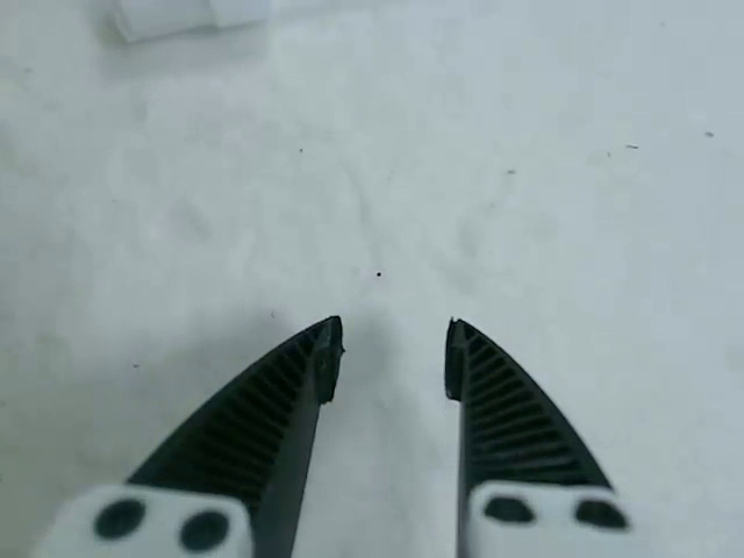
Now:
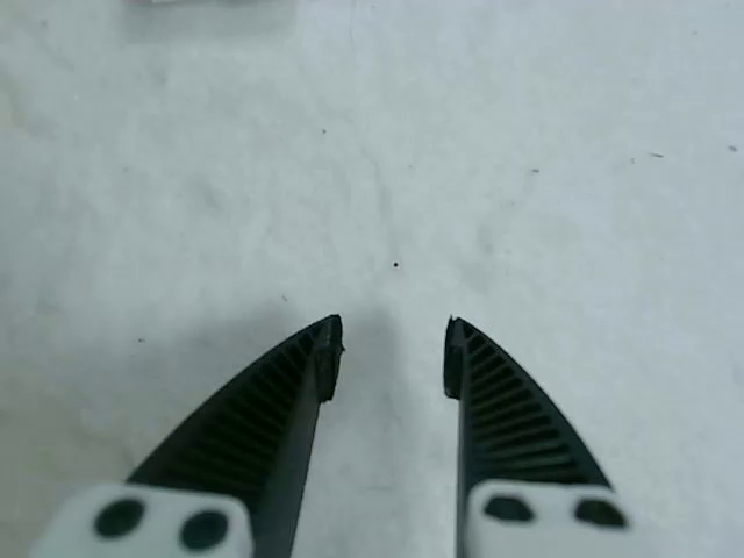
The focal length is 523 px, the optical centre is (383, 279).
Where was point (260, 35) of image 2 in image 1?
[237, 61]
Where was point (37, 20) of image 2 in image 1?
[23, 66]
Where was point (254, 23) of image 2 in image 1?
[230, 51]
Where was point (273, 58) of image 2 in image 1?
[251, 83]
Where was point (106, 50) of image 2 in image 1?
[90, 89]
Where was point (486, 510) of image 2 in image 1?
on the gripper
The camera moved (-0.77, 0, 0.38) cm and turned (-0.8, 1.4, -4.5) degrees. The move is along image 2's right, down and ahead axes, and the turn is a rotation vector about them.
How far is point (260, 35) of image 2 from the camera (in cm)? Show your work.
Match in image 1: (237, 61)
Lens distortion: small
Without the rotation = (237, 61) rotated by (0.8, -1.4, 4.5) degrees = (240, 39)
Shift in x = 240 - 260 = -20 px
Pixels from centre = 240 - 383 = -143 px
Depth = (focal length * move right - pixels from centre * move ahead) / shift = (523 * (-0.77) - (-143) * 0.38) / (-20) = (-402.71 - (-54.34)) / (-20) = -348.37 / (-20) = 17.4 cm
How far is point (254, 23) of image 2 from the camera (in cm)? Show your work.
Match in image 1: (230, 51)
Lens distortion: small
Without the rotation = (230, 51) rotated by (0.8, -1.4, 4.5) degrees = (234, 29)
Shift in x = 234 - 254 = -20 px
Pixels from centre = 234 - 383 = -149 px
Depth = (focal length * move right - pixels from centre * move ahead) / shift = (523 * (-0.77) - (-149) * 0.38) / (-20) = (-402.71 - (-56.62)) / (-20) = -346.09 / (-20) = 17.3 cm
